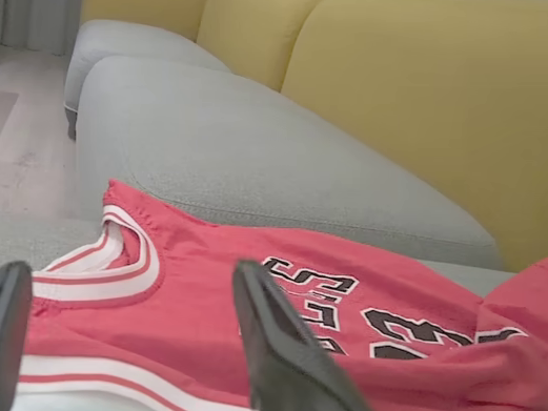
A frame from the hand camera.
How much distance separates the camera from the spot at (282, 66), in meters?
1.764 m

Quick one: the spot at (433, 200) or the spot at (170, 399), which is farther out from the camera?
the spot at (433, 200)

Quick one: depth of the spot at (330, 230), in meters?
0.710 m

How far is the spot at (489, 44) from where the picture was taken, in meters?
1.006 m

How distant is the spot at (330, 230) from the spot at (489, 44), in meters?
0.509 m

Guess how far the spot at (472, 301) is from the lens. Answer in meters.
0.408 m

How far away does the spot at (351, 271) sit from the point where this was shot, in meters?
0.418 m

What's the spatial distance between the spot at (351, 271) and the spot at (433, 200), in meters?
0.521 m

